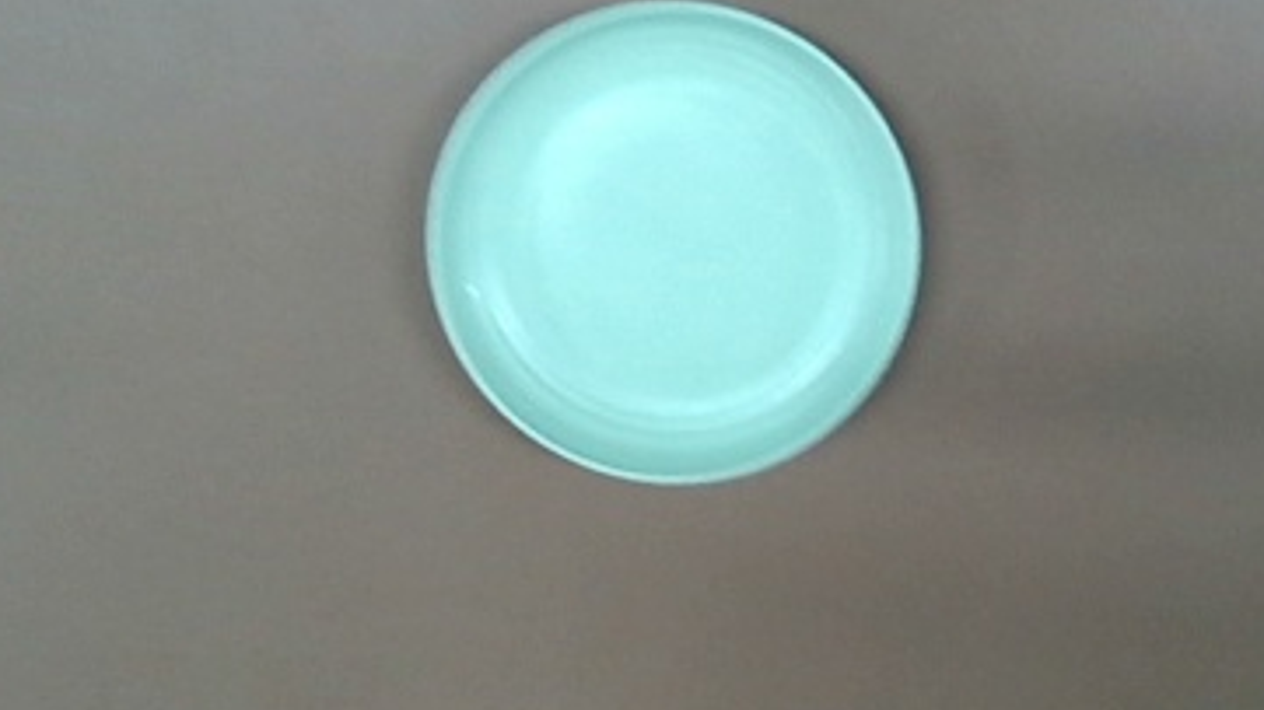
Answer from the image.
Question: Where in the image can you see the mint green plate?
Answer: (674, 239)

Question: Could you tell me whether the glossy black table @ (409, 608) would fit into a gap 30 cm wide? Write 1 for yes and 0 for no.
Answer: No glossy black table visible.

